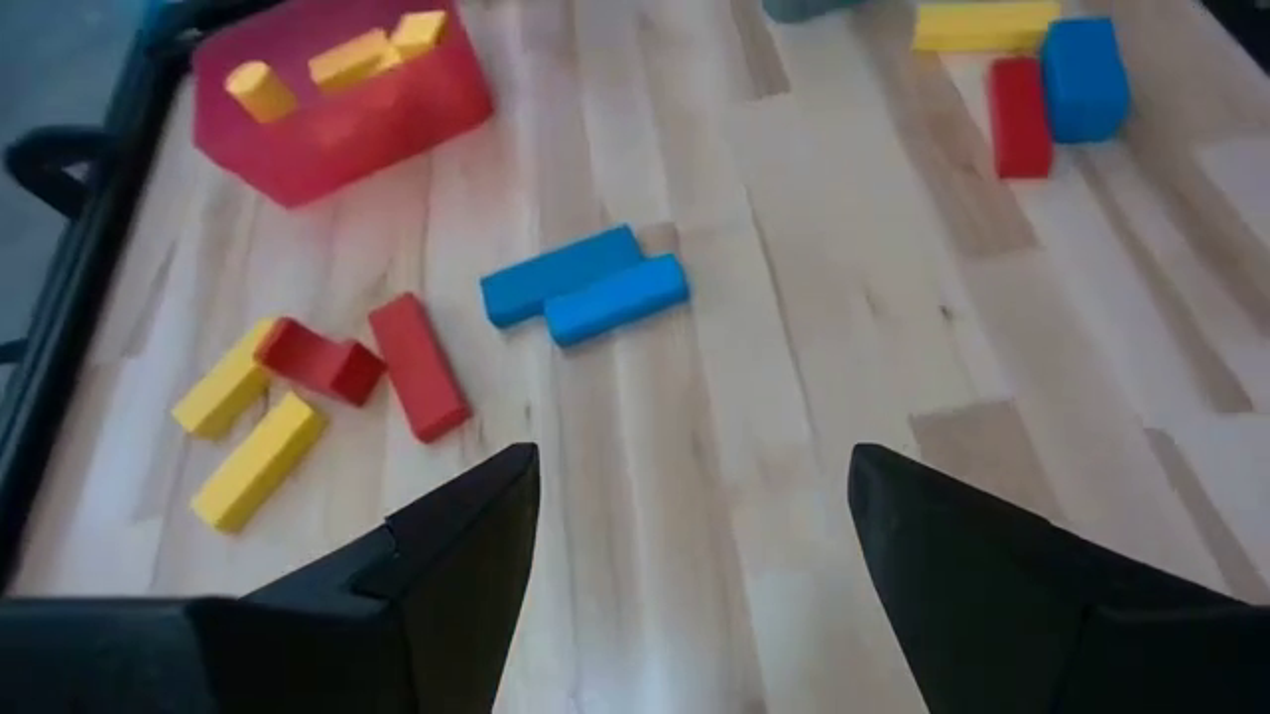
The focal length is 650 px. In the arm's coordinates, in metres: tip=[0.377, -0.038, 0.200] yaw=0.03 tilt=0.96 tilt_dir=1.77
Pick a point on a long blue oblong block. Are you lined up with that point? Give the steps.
Long blue oblong block: pixel (566, 268)
Spot straight below the gripper: (781, 659)
Offset right in the image ~ -0.090 m
Offset up in the image ~ 0.197 m
Image right, in the arm's axes = (cos(yaw), sin(yaw)) = (cos(0.03), sin(0.03)) = (1.000, 0.030)
Image up, in the arm's axes = (-sin(yaw), cos(yaw)) = (-0.030, 1.000)
Move = offset right * image right + offset up * image up = -0.090 * (1.000, 0.030) + 0.197 * (-0.030, 1.000) = (-0.096, 0.194) m
Target = tip + move = (0.377, -0.038) + (-0.096, 0.194) = (0.281, 0.156) m
Distance to move = sqrt((-0.096)**2 + 0.194**2) = 0.216 m
Lined up (within 0.02 m)? 0.216 >= 0.02, so no
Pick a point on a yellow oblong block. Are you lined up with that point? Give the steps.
Yellow oblong block: pixel (241, 486)
Spot straight below the gripper: (781, 659)
Offset right in the image ~ -0.265 m
Offset up in the image ~ 0.088 m
Image right, in the arm's axes = (cos(yaw), sin(yaw)) = (cos(0.03), sin(0.03)) = (1.000, 0.030)
Image up, in the arm's axes = (-sin(yaw), cos(yaw)) = (-0.030, 1.000)
Move = offset right * image right + offset up * image up = -0.265 * (1.000, 0.030) + 0.088 * (-0.030, 1.000) = (-0.268, 0.080) m
Target = tip + move = (0.377, -0.038) + (-0.268, 0.080) = (0.109, 0.042) m
Distance to move = sqrt((-0.268)**2 + 0.080**2) = 0.280 m
Lined up (within 0.02 m)? 0.280 >= 0.02, so no
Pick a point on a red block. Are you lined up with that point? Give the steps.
Red block: pixel (429, 393)
Spot straight below the gripper: (781, 659)
Offset right in the image ~ -0.164 m
Offset up in the image ~ 0.130 m
Image right, in the arm's axes = (cos(yaw), sin(yaw)) = (cos(0.03), sin(0.03)) = (1.000, 0.030)
Image up, in the arm's axes = (-sin(yaw), cos(yaw)) = (-0.030, 1.000)
Move = offset right * image right + offset up * image up = -0.164 * (1.000, 0.030) + 0.130 * (-0.030, 1.000) = (-0.168, 0.125) m
Target = tip + move = (0.377, -0.038) + (-0.168, 0.125) = (0.209, 0.087) m
Distance to move = sqrt((-0.168)**2 + 0.125**2) = 0.209 m
Lined up (within 0.02 m)? 0.209 >= 0.02, so no
